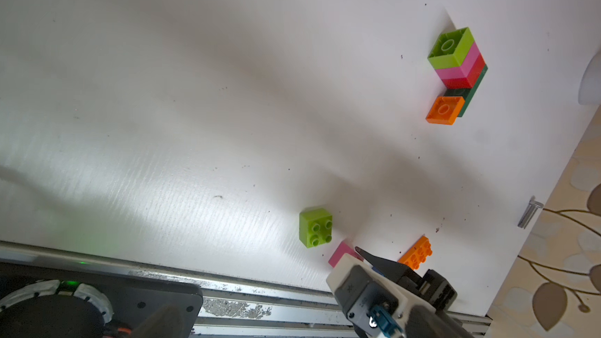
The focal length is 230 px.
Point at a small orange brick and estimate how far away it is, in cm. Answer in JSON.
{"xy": [446, 107], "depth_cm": 29.1}
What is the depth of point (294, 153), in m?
0.232
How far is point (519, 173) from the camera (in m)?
0.467
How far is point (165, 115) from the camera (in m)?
0.175
